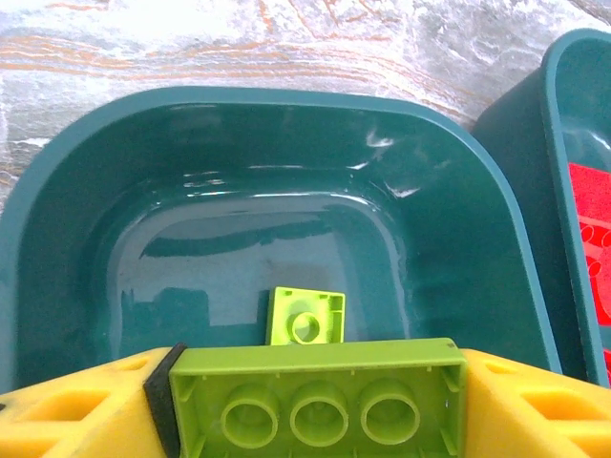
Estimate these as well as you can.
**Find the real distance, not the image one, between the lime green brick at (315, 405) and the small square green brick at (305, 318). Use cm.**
7.7 cm

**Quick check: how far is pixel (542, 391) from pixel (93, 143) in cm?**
11.8 cm

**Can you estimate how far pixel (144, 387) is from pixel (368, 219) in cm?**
13.6 cm

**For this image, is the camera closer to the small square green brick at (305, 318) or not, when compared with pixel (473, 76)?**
yes

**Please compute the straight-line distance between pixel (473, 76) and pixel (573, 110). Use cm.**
6.9 cm

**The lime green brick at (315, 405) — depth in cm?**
7.8 cm

